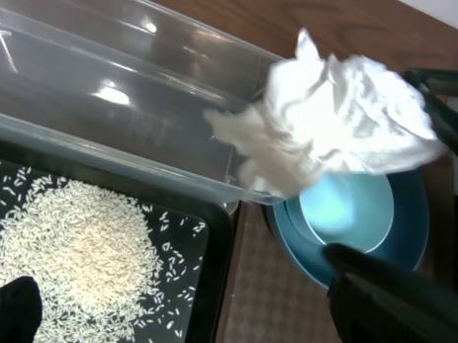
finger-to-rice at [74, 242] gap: 23 centimeters
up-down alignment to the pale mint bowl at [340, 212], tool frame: 13 centimeters down
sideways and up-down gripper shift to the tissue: 8 centimeters to the right / 2 centimeters up
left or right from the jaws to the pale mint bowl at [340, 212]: Right
